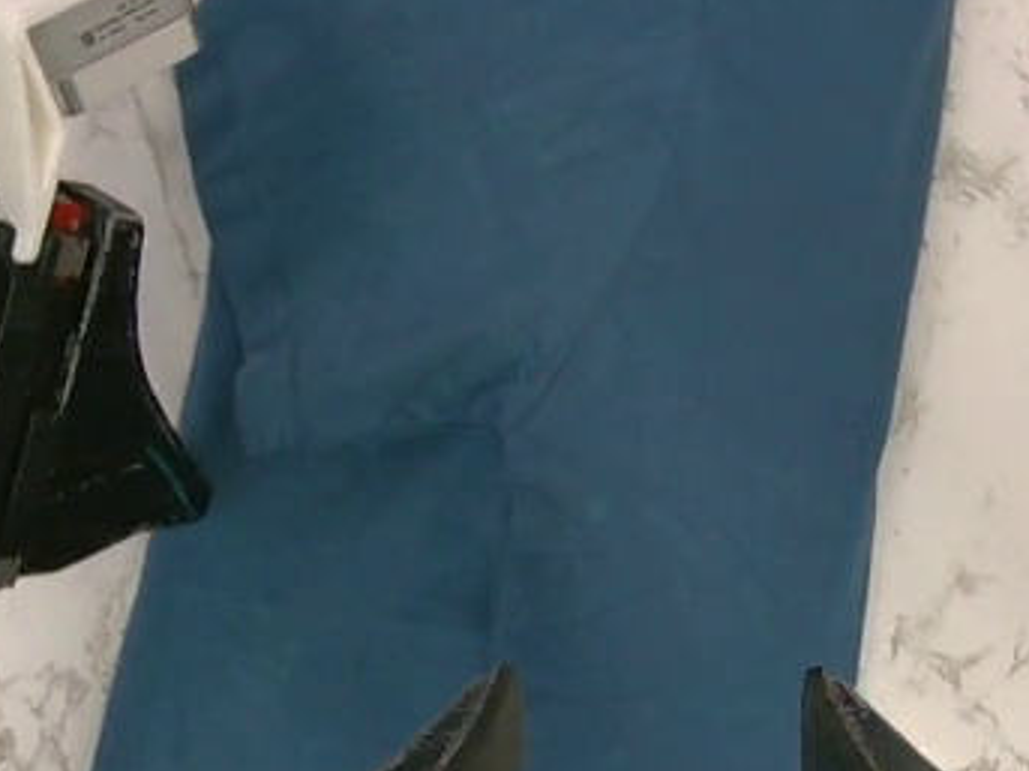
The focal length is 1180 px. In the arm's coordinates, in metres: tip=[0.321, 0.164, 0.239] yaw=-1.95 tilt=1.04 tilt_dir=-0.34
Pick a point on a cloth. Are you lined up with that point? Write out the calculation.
Cloth: at (562, 106)
Going straight down, the gripper lands at: (713, 734)
Error right in the picture ≈ -0.050 m
Error up in the picture ≈ 0.218 m
Picture right, in the arm's axes = (cos(yaw), sin(yaw)) = (cos(-1.95), sin(-1.95)) = (-0.370, -0.929)
Picture up, in the arm's axes = (-sin(yaw), cos(yaw)) = (0.929, -0.370)
Move = error right * picture right + error up * picture up = -0.050 * (-0.370, -0.929) + 0.218 * (0.929, -0.370) = (0.221, -0.034) m
Target = tip + move = (0.321, 0.164) + (0.221, -0.034) = (0.542, 0.130) m
Length of the move = sqrt(0.221^2 + (-0.034)^2) = 0.224 m
Lined up (within 0.02 m)? 0.224 >= 0.02, so no
